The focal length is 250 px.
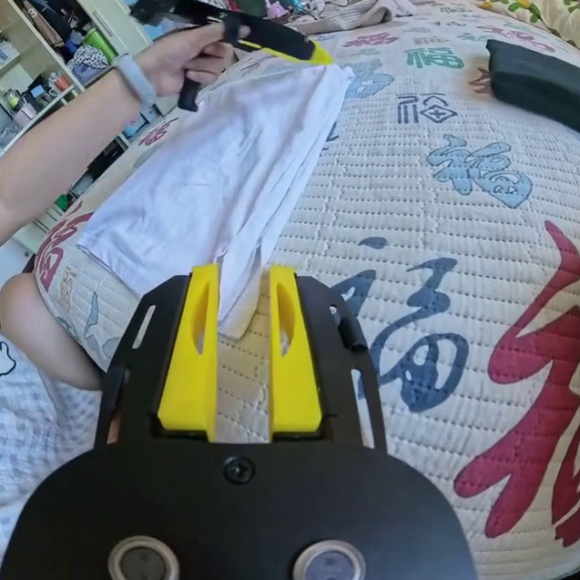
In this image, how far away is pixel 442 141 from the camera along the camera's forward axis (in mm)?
187

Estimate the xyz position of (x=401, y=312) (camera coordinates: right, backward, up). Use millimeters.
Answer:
(63, -139, -13)

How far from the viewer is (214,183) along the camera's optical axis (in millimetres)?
235

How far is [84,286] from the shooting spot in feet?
0.819

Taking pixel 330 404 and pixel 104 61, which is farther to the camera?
pixel 104 61

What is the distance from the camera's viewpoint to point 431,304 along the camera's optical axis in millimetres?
136

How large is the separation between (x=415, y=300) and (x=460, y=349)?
0.121ft

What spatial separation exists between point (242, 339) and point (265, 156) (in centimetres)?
17.6

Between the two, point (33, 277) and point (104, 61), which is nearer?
point (33, 277)

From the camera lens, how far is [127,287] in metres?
0.220

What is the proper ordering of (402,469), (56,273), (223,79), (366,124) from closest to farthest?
(402,469)
(366,124)
(56,273)
(223,79)

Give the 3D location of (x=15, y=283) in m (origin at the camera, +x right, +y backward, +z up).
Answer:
(-0.529, -0.308, 0.001)

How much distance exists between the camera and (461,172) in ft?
0.548

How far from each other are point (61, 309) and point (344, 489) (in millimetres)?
445

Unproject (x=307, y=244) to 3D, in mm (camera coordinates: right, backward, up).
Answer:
(13, -190, 34)

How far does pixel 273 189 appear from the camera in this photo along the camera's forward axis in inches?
7.91

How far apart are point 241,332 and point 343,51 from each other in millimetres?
583

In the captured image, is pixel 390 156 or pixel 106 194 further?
pixel 106 194

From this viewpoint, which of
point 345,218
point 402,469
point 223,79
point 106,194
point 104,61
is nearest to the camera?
point 402,469

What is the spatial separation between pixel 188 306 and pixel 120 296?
0.183 metres

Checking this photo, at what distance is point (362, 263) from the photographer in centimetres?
16.5

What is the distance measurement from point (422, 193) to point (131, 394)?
0.208m

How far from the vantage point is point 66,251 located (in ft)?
0.998
